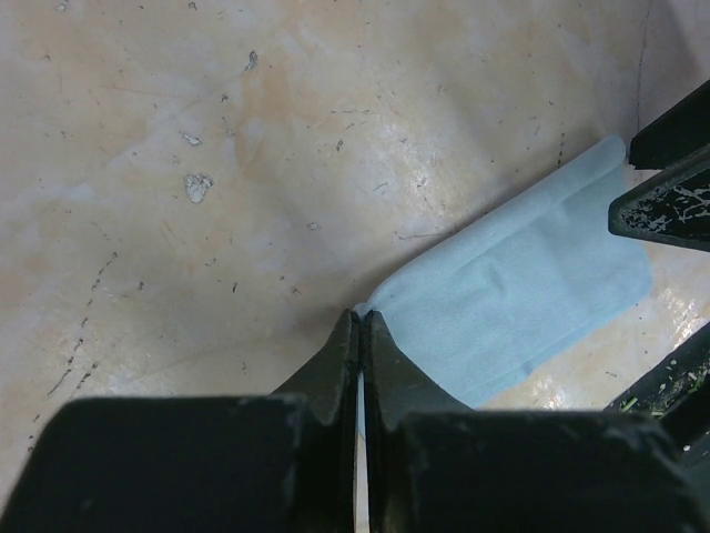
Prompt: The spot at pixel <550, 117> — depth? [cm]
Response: Roughly 16.1 cm from the viewpoint.

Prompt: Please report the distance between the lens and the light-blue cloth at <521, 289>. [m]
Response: 0.165 m, roughly.

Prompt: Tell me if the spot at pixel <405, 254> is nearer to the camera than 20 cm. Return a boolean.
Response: true

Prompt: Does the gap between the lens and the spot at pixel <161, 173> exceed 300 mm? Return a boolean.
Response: false

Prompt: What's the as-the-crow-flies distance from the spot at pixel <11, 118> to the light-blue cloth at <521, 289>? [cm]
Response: Just about 17.5 cm.

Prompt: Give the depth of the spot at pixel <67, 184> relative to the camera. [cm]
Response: Roughly 12.9 cm.

